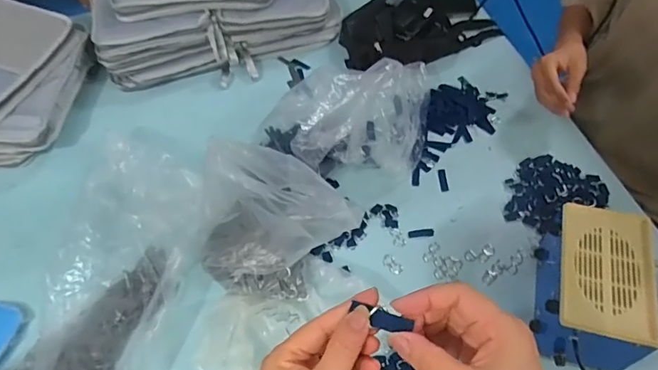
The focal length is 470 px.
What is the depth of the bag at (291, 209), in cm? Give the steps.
Edges: (208, 215), (361, 215)
True size ≈ 21.3 cm
Apparent size = 361 − 208 = 153 px
Depth = focal length × true size ÷ apparent size = 470 × 21.3 ÷ 153 = 65.4 cm
